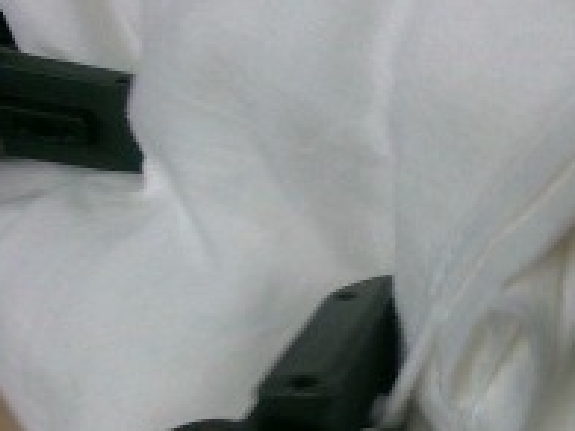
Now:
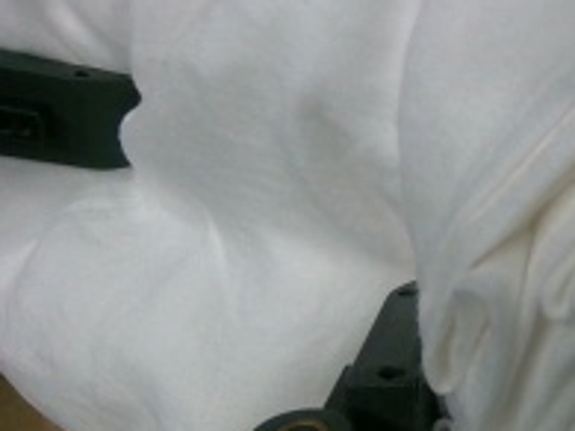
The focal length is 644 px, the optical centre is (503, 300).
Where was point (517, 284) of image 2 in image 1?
moved
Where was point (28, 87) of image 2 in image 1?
moved
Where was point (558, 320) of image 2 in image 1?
moved
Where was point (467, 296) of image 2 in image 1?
moved
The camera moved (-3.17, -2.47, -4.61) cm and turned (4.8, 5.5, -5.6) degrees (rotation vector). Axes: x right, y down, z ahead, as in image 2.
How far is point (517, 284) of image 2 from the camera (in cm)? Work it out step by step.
Same point in image 1: it moved, so can't triangulate
Depth ≈ 6.4 cm
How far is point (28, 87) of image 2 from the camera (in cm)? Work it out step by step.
Same point in image 1: it moved, so can't triangulate
Depth ≈ 13.6 cm
